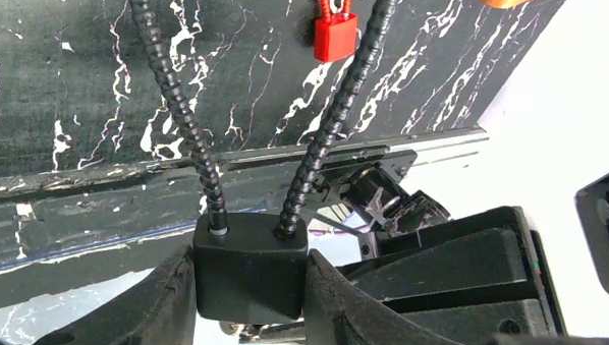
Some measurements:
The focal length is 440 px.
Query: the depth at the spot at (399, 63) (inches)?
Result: The estimated depth of the spot at (399, 63) from the camera is 18.4 in.
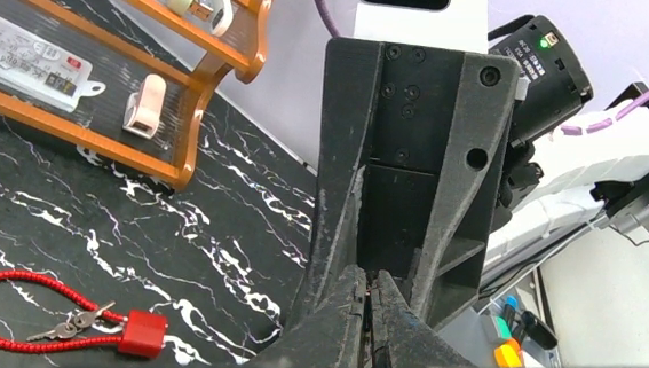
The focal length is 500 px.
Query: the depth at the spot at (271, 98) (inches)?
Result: The estimated depth of the spot at (271, 98) from the camera is 30.2 in.
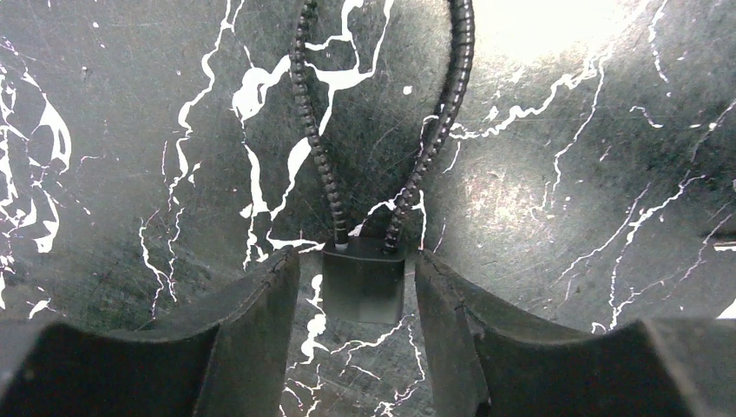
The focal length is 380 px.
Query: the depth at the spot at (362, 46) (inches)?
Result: The estimated depth of the spot at (362, 46) from the camera is 5.1 in.
